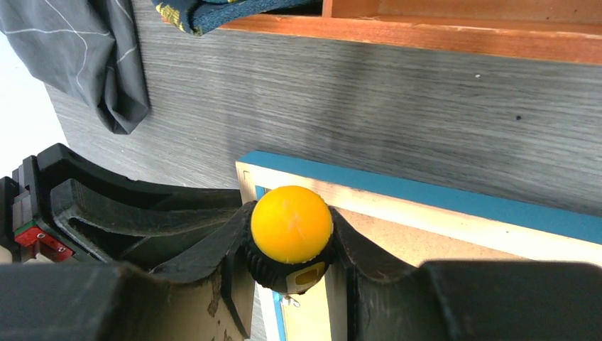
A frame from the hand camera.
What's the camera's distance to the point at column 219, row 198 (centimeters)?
It's roughly 20.5 centimeters from the lens.
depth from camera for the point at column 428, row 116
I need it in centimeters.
Estimated at 14.3 centimeters.
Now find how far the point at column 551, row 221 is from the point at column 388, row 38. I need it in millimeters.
It comes to 101 millimeters.
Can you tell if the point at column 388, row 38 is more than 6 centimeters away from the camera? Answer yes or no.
yes
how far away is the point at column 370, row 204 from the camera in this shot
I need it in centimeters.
The camera is 15.8 centimeters from the point at column 370, row 204.
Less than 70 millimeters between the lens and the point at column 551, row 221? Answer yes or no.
no
